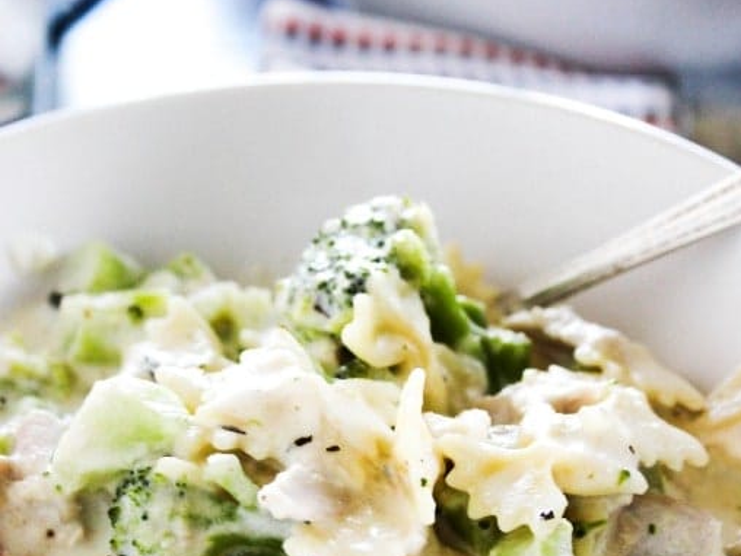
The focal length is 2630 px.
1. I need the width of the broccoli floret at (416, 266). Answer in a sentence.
The broccoli floret at (416, 266) has a width of 35 millimeters.
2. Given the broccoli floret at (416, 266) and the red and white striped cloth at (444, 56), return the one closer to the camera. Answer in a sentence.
Of the broccoli floret at (416, 266) and the red and white striped cloth at (444, 56), nearest the camera position is the broccoli floret.
